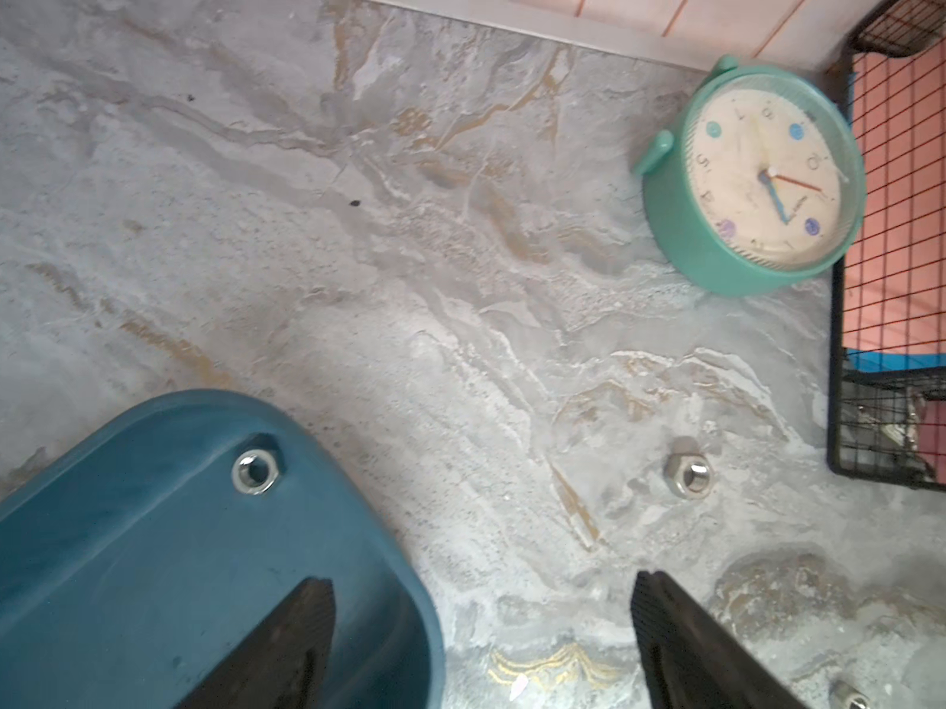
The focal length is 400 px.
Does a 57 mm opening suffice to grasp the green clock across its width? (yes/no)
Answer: No.
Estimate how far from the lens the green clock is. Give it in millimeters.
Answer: 233
